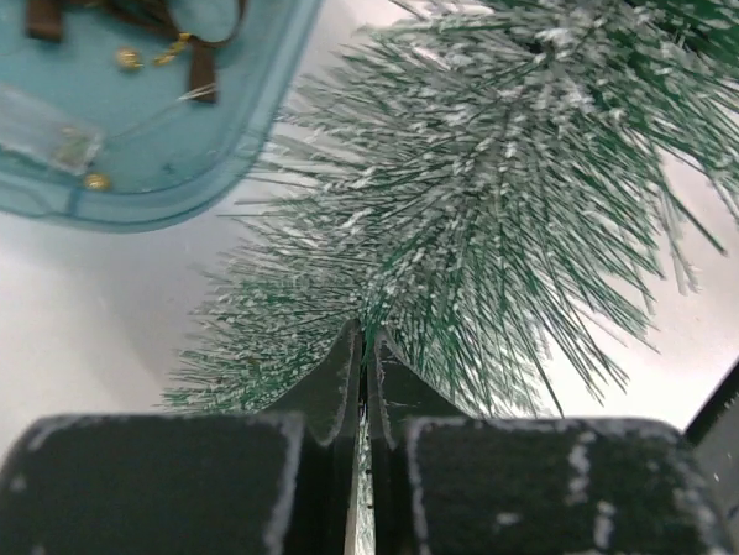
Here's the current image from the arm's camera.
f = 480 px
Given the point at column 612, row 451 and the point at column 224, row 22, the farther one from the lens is the point at column 224, row 22.
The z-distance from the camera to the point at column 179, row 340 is 31.1 centimeters.
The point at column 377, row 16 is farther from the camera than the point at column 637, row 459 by 35.4 centimeters.
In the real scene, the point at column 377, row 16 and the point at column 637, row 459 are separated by 41.9 centimeters, point to point.
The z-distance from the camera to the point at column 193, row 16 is 34.3 centimeters.
